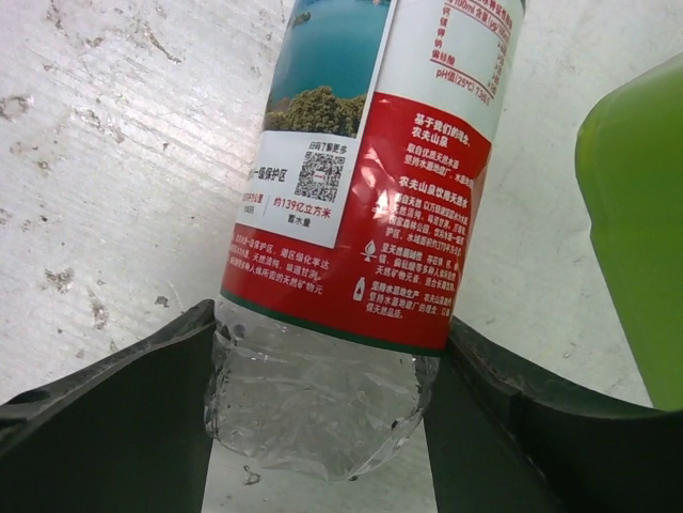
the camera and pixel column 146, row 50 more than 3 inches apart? yes
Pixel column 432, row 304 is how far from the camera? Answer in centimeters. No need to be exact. 11 centimeters
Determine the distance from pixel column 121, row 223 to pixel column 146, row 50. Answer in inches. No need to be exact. 2 inches
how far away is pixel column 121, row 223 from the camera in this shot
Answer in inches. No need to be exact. 6 inches
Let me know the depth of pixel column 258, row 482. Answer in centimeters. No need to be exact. 17 centimeters
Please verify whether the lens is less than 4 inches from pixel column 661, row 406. no
